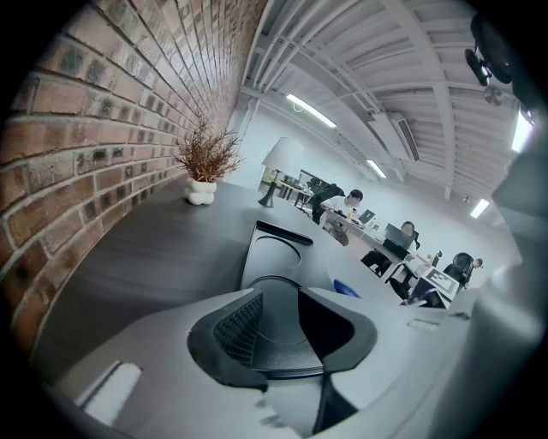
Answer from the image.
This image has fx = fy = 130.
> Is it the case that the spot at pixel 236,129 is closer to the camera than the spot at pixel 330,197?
no
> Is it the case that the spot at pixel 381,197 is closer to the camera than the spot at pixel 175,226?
no
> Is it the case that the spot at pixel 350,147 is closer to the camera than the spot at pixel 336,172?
yes
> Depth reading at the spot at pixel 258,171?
about 351 cm
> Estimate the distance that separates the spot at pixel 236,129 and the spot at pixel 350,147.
about 344 cm
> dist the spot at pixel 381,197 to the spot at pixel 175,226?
about 534 cm
